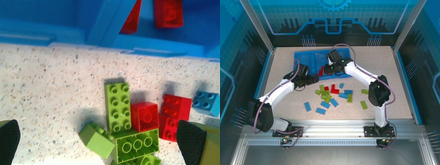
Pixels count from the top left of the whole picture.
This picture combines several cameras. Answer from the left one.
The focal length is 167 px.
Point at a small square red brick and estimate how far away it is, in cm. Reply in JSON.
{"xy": [145, 116], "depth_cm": 21.4}
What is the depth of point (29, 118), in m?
0.186
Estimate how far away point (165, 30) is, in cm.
24.4
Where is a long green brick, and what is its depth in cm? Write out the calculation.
Pixel: (117, 107)
Edges: (116, 82), (119, 131)
Size in the image = √((119 − 116)² + (131 − 82)²) = 49 px
Real size ≈ 6.2 cm
Distance from the camera = focal length × real size / size in the image = 167 × 6.2 / 49 = 21.1 cm
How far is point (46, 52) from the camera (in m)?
0.193
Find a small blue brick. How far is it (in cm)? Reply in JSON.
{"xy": [209, 103], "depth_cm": 24.9}
